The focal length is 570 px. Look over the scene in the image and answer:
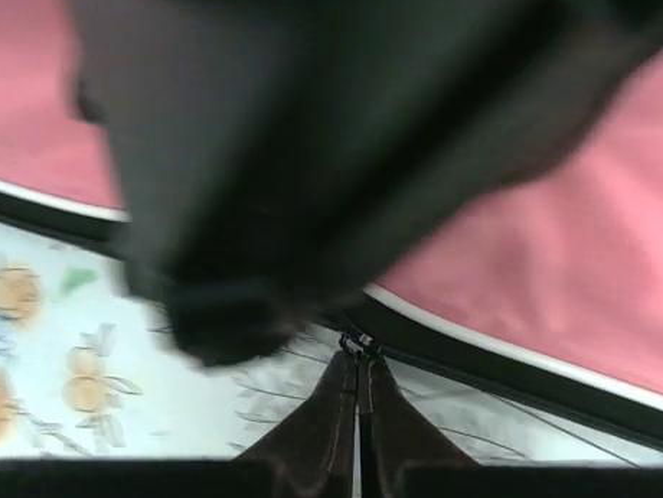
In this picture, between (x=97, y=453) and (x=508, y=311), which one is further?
(x=97, y=453)

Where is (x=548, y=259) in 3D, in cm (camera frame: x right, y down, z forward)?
(4.9, 0.2, 12.5)

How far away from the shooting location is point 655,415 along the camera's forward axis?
4.74 inches

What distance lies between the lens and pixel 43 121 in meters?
0.163

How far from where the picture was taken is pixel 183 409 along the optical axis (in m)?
0.165

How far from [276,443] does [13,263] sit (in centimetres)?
13.0

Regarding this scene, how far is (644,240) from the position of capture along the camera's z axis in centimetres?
12.2

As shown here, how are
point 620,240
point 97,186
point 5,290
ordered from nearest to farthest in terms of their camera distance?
point 620,240 → point 97,186 → point 5,290

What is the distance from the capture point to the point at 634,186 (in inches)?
4.86

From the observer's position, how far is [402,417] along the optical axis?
0.095 metres

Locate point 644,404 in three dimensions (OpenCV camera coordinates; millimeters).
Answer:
(70, 35, 120)

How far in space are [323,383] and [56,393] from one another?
10.2 cm

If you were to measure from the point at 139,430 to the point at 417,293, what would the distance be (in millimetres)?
97

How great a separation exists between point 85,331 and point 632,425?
5.98 inches

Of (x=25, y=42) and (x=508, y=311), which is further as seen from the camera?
(x=25, y=42)

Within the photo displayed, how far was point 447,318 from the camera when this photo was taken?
0.129 metres

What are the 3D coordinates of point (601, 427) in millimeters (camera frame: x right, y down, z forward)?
(66, 44, 131)

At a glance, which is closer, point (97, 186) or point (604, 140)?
point (604, 140)

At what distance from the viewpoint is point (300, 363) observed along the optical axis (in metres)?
0.155

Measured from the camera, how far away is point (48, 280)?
175 millimetres

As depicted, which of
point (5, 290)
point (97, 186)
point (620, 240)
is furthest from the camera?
point (5, 290)

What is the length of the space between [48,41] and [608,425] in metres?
0.180

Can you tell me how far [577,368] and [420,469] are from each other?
0.335 ft
